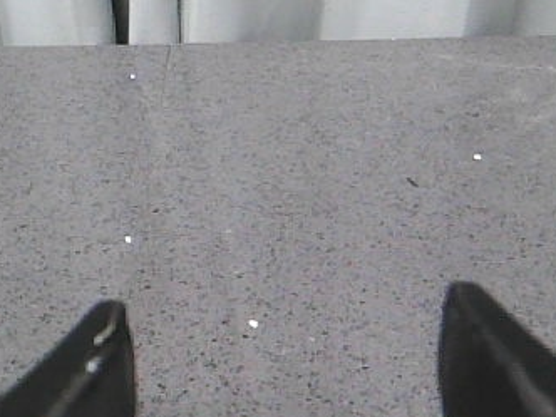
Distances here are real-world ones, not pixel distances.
Q: Give me the direct distance from the spot at (x=113, y=379) to the spot at (x=176, y=394). A rough figure will do. Reply in plain English.
A: Somewhere around 31 centimetres.
Q: Need depth of the spot at (x=113, y=379) from the camera. A rough figure will do. Reply in plain English.
A: Approximately 10 centimetres.
Q: Measure the spot at (x=546, y=77) to the spot at (x=344, y=91), straight line. A rough figure will do. Reply in plain English.
A: Close to 16 centimetres.
Q: What depth does the camera see the spot at (x=546, y=77) at? A rough figure will do. Reply in plain English.
A: I'd estimate 62 centimetres.
